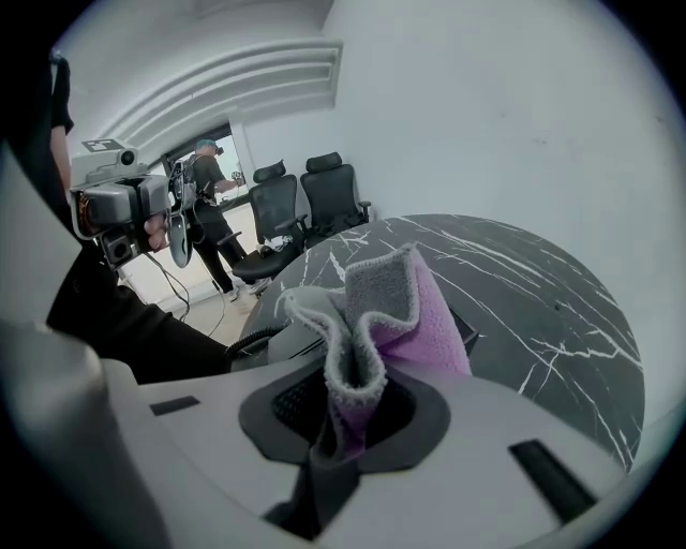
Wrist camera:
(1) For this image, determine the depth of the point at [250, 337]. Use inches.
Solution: 8.4 in, roughly.
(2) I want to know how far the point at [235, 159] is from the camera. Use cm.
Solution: Roughly 131.2 cm.
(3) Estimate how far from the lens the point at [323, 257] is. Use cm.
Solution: 41.5 cm.
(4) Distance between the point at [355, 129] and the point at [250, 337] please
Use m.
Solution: 1.565 m or so.
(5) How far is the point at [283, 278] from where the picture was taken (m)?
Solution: Estimated at 0.367 m.
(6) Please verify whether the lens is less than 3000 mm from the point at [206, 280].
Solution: yep
